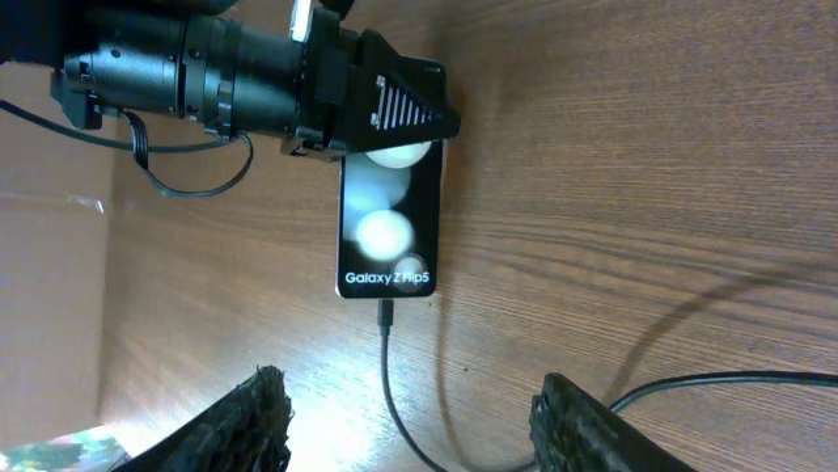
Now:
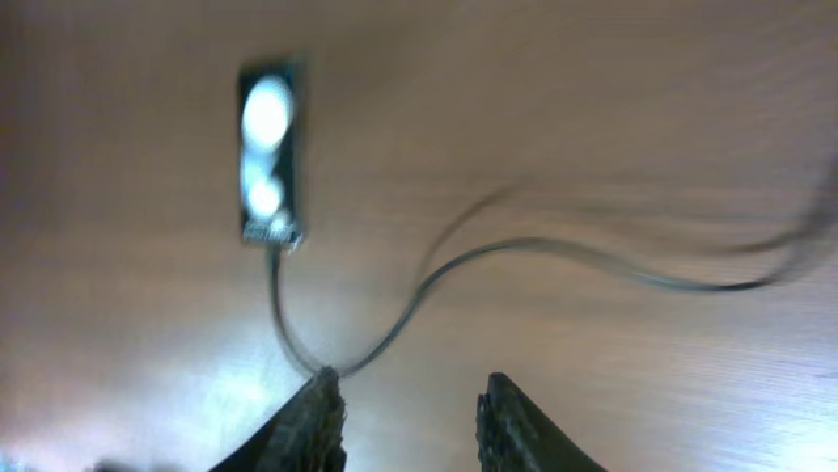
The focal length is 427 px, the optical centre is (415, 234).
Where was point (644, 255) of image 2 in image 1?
out of view
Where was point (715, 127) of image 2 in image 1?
out of view
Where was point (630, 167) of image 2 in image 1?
out of view
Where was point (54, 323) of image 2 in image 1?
[166, 325]
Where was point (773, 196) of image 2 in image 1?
out of view
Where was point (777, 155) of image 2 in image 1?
out of view
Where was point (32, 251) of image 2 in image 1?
[158, 249]
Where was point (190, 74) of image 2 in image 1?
hidden
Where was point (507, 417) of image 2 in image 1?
on the gripper
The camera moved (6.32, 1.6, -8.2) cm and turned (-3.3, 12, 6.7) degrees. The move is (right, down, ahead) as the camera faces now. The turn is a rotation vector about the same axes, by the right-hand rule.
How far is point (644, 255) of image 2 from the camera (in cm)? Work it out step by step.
In image 1: out of view, so can't triangulate
Depth ≈ 26.5 cm
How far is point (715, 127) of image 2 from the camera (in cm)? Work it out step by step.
In image 1: out of view, so can't triangulate
Depth ≈ 24.4 cm
